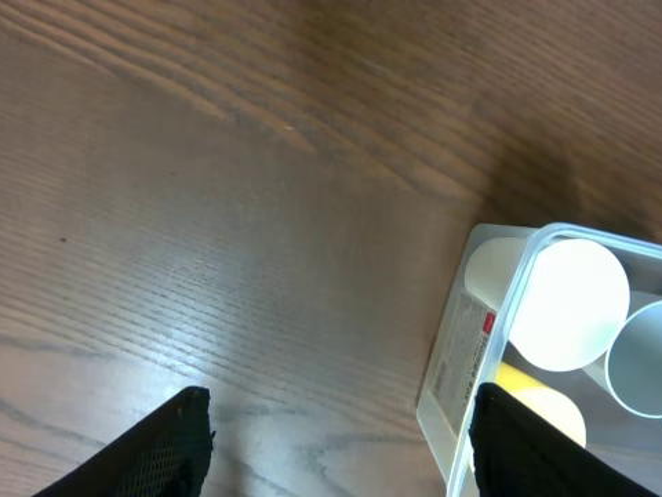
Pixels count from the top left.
How far off is the spot at [82, 171] from the spot at [626, 78], in cm? No need to be exact. I'd say 39 cm.
What is the direct line distance between the spot at [344, 258] and the spot at [346, 198], in cm? No need to be exact. 4 cm or so.
Checking: how far is the spot at [659, 314] from my camera right now, in cm? No need to be exact. The depth is 29 cm.
Judging by depth only, is the spot at [530, 309] nearer to the viewer than the spot at [626, 78]? Write 1 for yes and 0 for no. 1
Looking at this photo, what's the depth of the spot at [82, 171], in cm? No need to be exact. The spot at [82, 171] sits about 29 cm away.
What's the distance from my viewpoint to the spot at [10, 178], in cm? No need to be exact. Somewhere near 28 cm.
The spot at [344, 258] is how far from the camera, in cm? No need to be exact. Approximately 32 cm.
how far the spot at [530, 309] from the spot at [10, 178]
Give it in cm. No need to be exact. About 33 cm apart.
